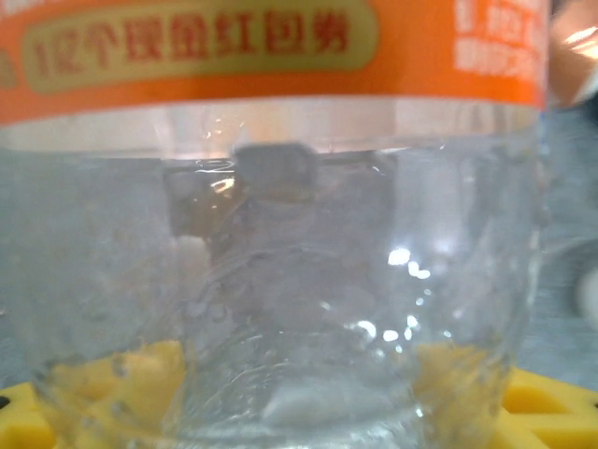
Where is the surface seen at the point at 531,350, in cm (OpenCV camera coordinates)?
(13.1, 6.9, 20.1)

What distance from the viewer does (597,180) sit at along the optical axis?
0.792 ft

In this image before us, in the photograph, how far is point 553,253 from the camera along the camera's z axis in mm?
219

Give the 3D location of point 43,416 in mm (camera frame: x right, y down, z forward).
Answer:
(-41, 31, 59)

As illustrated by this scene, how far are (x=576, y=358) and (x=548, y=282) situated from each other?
0.145 feet

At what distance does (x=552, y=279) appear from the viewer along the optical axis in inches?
8.47

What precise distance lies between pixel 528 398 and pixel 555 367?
0.584 ft

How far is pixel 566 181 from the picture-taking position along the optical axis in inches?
9.23

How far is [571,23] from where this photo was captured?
7.22 inches

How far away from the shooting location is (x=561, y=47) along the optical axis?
187mm

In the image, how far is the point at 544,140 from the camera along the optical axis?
0.775 ft

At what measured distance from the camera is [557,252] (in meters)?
0.220

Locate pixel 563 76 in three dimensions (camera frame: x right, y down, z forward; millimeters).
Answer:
(142, -78, 191)

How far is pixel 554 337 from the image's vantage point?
207mm
